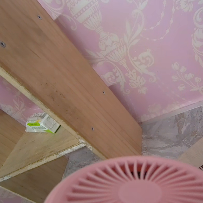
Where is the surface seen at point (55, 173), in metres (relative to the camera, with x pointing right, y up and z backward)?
(-0.178, -0.273, -0.741)

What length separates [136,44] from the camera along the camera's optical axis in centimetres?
48.1

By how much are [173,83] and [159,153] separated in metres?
0.21

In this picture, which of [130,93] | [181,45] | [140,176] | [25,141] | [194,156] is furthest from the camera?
[25,141]

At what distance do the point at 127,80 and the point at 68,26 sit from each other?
21.4cm

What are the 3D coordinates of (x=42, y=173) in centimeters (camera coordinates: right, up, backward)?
(-21.3, -25.6, -70.6)

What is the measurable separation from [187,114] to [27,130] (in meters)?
0.51

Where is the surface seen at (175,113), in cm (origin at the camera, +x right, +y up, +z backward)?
(25.1, -3.6, -55.2)

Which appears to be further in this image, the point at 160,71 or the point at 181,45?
the point at 160,71

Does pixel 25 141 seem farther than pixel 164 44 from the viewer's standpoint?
Yes

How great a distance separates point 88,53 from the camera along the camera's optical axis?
0.54 metres

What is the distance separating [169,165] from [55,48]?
0.39m

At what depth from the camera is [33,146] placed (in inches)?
21.90

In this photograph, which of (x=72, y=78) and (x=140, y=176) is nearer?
(x=140, y=176)

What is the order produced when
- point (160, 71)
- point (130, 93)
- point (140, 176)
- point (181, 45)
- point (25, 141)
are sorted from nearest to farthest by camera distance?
point (140, 176) < point (181, 45) < point (160, 71) < point (130, 93) < point (25, 141)

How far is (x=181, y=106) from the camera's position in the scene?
21.87 inches

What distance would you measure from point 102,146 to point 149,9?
0.32 m

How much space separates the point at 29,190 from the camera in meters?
0.65

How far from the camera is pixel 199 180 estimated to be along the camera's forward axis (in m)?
0.07

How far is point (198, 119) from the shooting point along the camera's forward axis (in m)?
0.47

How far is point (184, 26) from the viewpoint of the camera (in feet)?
1.35

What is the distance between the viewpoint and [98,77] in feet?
1.68

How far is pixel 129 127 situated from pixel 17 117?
54.6 centimetres
